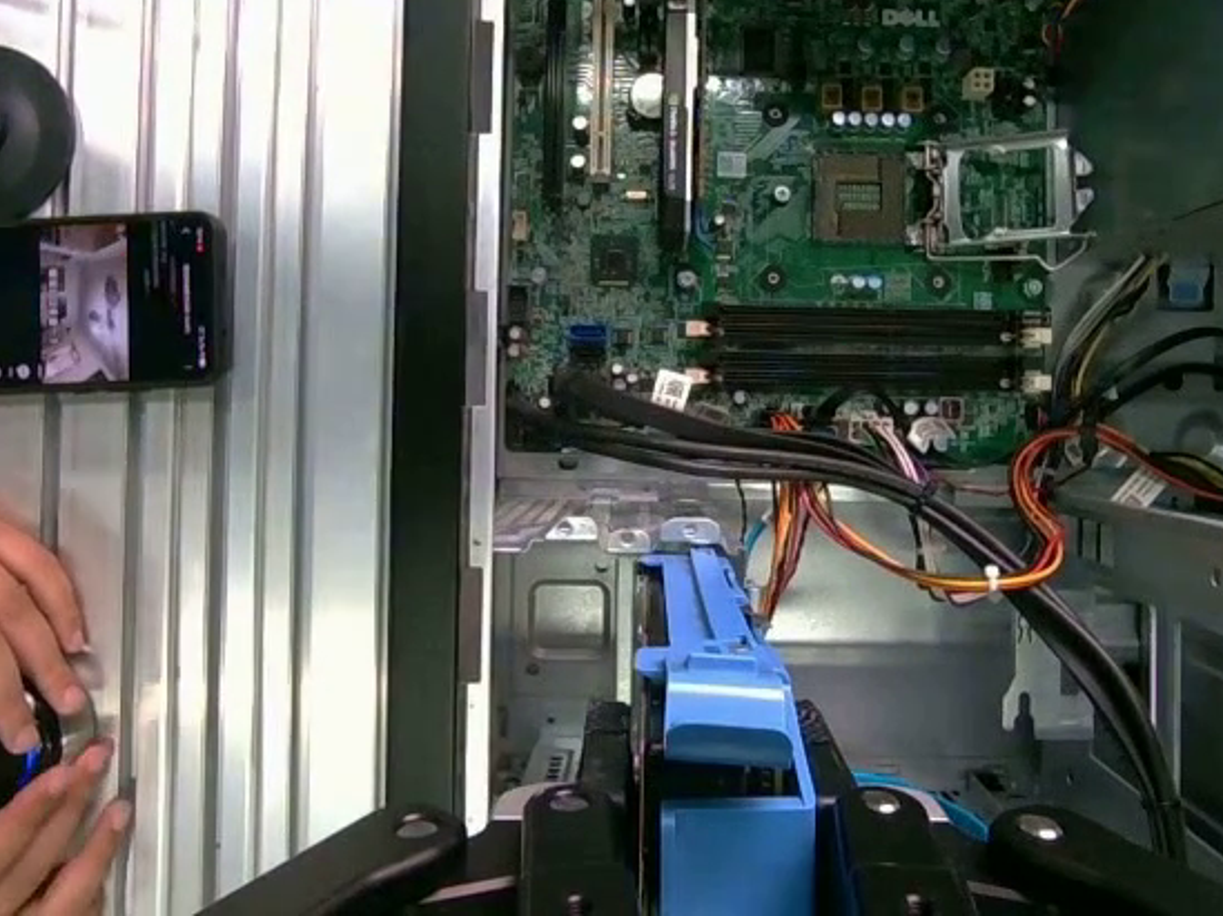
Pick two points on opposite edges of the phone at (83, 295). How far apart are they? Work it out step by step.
Real size ~ 7.7 cm
Opposite edges: (80, 219), (87, 388)
Size in the image = sqrt((87 - 80)**2 + (388 - 219)**2) = 169 px
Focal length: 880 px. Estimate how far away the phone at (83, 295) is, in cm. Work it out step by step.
Distance = focal length * real size / size in the image = 880 * 7.7 / 169 = 40.1 cm
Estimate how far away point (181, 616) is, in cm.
40.7
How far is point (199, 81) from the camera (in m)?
0.412
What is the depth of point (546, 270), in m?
0.395
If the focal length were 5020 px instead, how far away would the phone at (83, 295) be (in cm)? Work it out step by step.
Distance = focal length * real size / size in the image = 5020 * 7.7 / 169 = 228.7 cm
